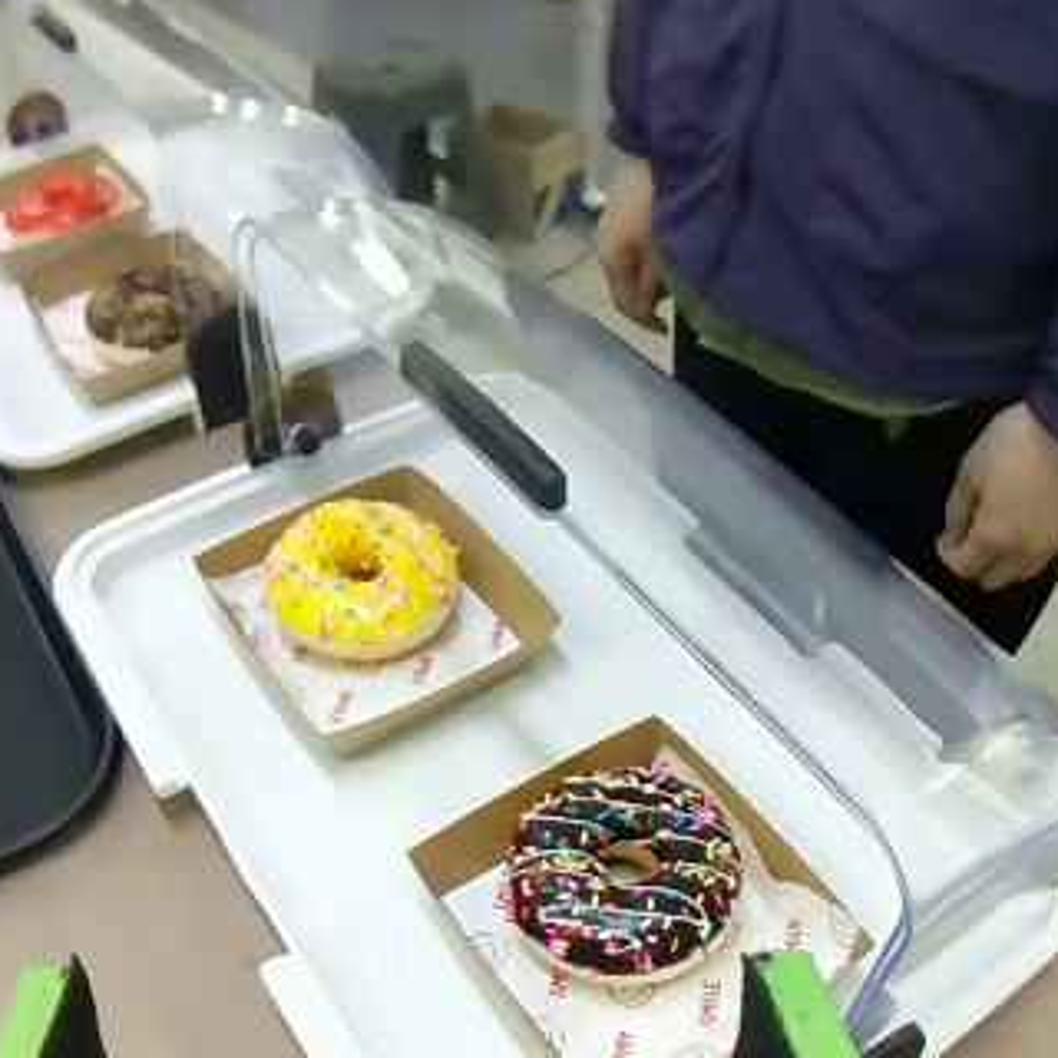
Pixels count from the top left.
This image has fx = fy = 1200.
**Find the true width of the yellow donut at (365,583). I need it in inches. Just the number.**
3.6

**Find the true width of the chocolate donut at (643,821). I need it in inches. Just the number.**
3.7

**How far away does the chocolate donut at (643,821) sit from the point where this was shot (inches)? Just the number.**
18.4

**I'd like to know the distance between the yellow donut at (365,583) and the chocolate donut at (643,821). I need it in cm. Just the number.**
19.2

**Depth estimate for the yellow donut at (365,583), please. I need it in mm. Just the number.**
581

